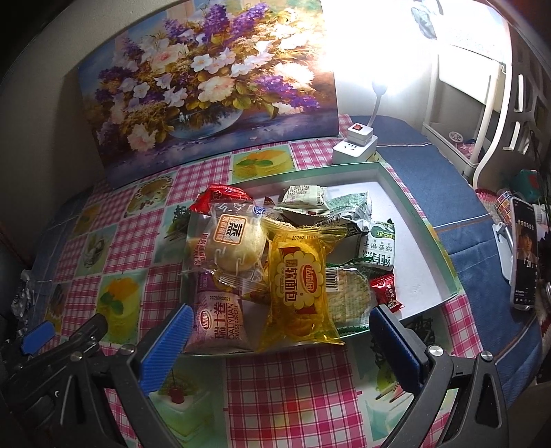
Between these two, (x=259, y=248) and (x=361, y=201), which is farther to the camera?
(x=361, y=201)

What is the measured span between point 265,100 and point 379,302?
16.17 inches

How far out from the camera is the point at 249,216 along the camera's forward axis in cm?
20.6

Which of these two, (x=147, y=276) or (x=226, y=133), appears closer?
(x=147, y=276)

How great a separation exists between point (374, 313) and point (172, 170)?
48.8 cm

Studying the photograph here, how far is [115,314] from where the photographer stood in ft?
0.76

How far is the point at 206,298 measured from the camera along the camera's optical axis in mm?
188

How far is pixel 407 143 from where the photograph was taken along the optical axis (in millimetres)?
386

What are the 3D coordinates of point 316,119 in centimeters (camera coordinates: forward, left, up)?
(39.2, -8.0, 26.2)

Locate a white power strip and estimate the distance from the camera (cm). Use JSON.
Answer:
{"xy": [353, 148], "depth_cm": 32.7}

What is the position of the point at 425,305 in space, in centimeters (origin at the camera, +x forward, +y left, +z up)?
(19.1, -16.6, -7.2)

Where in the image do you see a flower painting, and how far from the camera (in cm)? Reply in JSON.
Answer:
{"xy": [207, 86], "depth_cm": 32.6}

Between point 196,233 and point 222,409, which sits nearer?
point 222,409

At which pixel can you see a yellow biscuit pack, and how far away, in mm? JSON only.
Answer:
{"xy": [298, 289], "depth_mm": 151}

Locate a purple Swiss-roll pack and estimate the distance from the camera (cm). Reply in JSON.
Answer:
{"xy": [220, 321], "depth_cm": 18.0}

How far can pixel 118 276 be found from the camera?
272mm

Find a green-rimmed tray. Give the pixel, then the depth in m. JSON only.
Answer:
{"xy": [408, 216], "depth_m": 0.250}

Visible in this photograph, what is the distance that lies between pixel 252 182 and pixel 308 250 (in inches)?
7.29

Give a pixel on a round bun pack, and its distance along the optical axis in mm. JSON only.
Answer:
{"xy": [234, 241], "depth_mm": 191}

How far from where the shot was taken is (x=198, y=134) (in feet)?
1.29

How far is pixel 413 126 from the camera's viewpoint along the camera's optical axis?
49.3 centimetres

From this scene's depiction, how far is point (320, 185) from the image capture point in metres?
0.32

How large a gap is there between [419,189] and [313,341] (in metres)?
0.31
